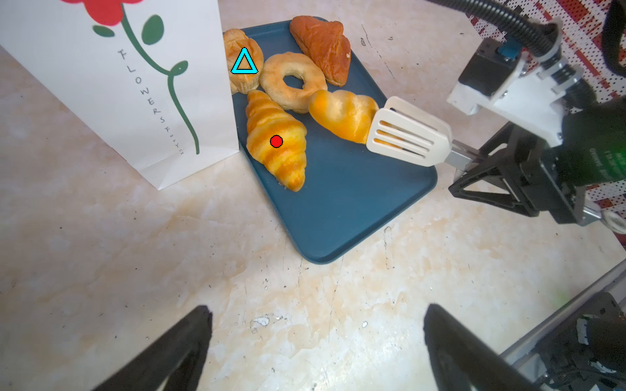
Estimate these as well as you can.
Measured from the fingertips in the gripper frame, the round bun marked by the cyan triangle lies 9.9 centimetres left, 10.5 centimetres up and 29.1 centimetres forward.
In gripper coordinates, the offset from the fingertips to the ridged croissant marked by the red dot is 4.9 centimetres left, 1.7 centimetres up and 21.4 centimetres forward.
